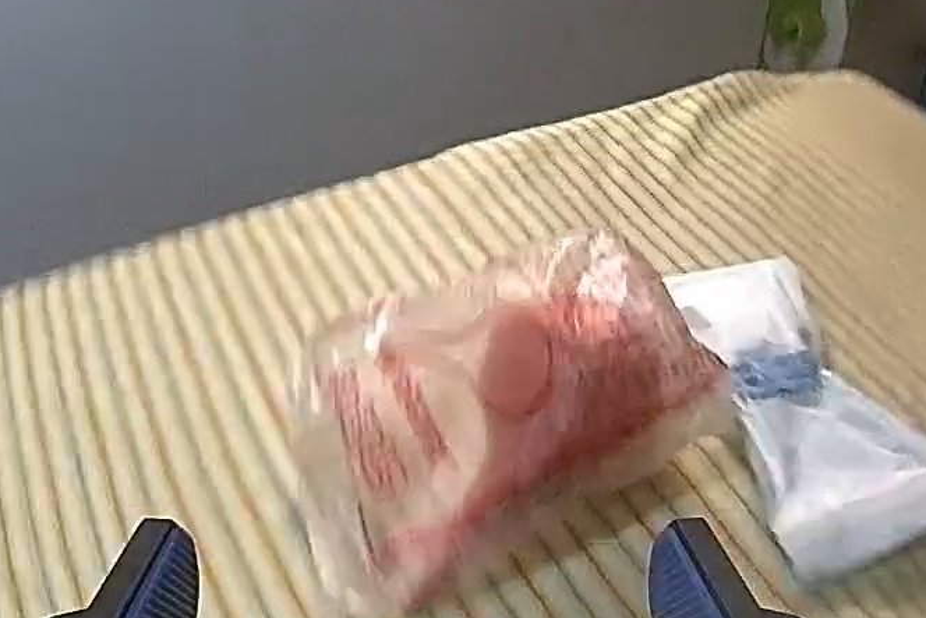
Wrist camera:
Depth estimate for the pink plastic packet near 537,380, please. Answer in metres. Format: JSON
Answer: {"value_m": 0.213}
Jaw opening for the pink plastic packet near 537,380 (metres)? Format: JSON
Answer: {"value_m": 0.066}
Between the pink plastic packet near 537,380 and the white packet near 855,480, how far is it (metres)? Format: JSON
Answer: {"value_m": 0.104}
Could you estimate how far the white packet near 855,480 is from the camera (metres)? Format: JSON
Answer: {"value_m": 0.226}
